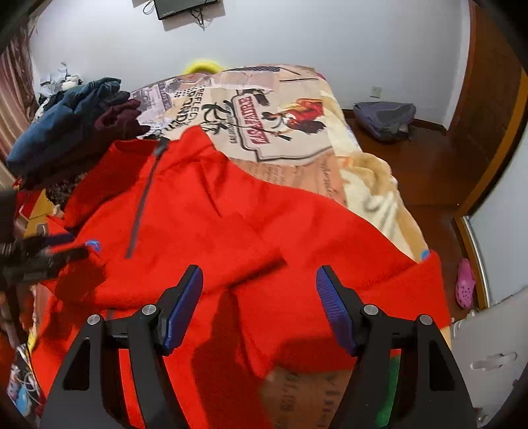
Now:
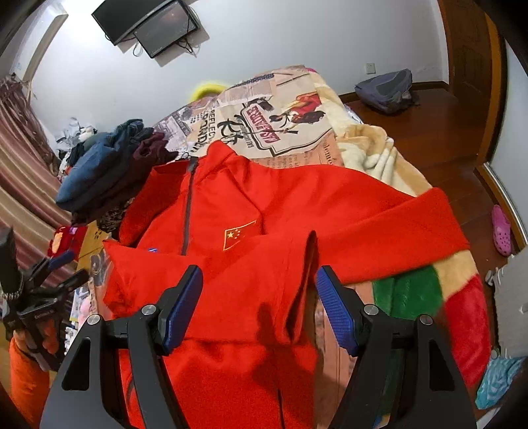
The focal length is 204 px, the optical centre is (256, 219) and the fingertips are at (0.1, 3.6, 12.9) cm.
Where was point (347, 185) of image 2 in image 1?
[348, 233]
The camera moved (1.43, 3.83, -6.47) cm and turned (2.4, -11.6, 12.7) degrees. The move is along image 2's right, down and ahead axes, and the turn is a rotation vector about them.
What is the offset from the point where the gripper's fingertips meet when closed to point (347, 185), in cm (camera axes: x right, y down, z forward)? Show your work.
Same point in image 1: (348, 233)
Lens distortion: small
With the camera's turn undone = (348, 233) rotated by (-2.4, 11.6, -12.7) degrees = (405, 216)
Parallax in x = 405 − 347 = 58 px
Pixels from centre = 405 − 256 = 149 px
Depth = (focal length × move right − pixels from centre × move ahead) / parallax = (204 × 1.43 − 149 × (-6.47)) / 58 = (291.72 − (-964.03)) / 58 = 1255.75 / 58 = 21.7 cm
Right of the camera ≈ 10.6 cm
Down from the camera ≈ -3.8 cm
Offset = (right, down, depth) − fingertips = (10.6, -3.8, 21.7) − (0.1, 3.6, 12.9) = (10.5, -7.4, 8.8) cm
Would closing now pinch that exact spot? no
